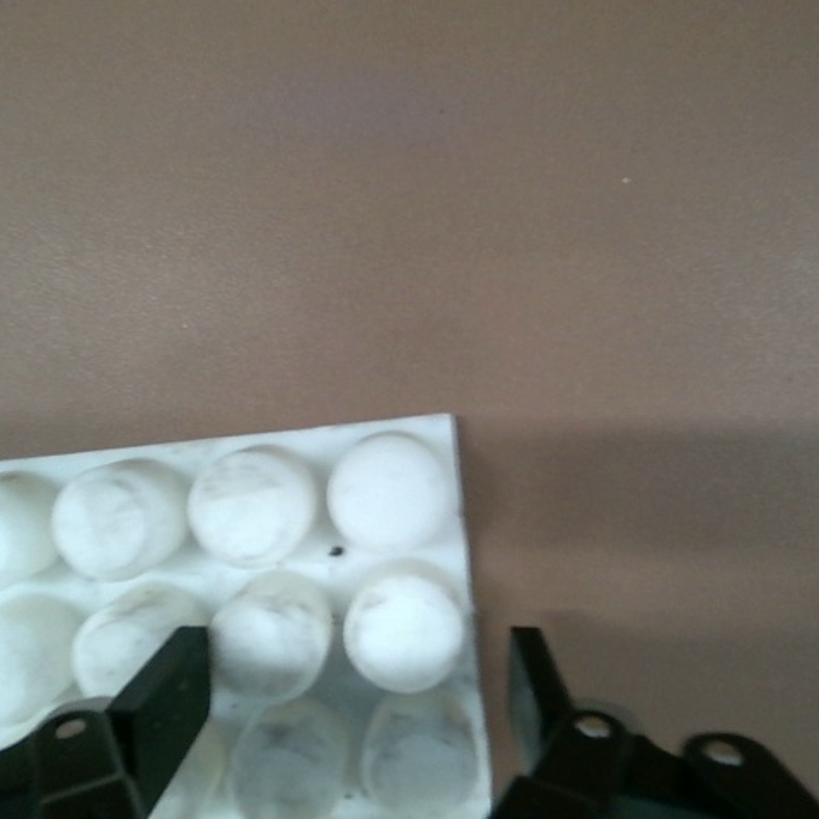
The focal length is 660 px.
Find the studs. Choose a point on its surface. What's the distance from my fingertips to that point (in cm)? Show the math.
Where the fingertips would meet: pixel (365, 652), depth: about 16.4 cm
Studs: pixel (388, 623), depth: about 15.4 cm
Forward = object depth - fingertip depth = 15.4 - 16.4 = -1.0 cm
Right of the fingertips: about 0.6 cm
Down from the fingertips: about -1.0 cm
Total distance = sqrt(forward^2 + right^2 + down^2) = sqrt((-1.0)^2 + 0.6^2 + (-1.0)^2) = 1.5 cm
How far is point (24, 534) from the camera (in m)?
0.15
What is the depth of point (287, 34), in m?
0.16
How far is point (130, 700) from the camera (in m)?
0.12
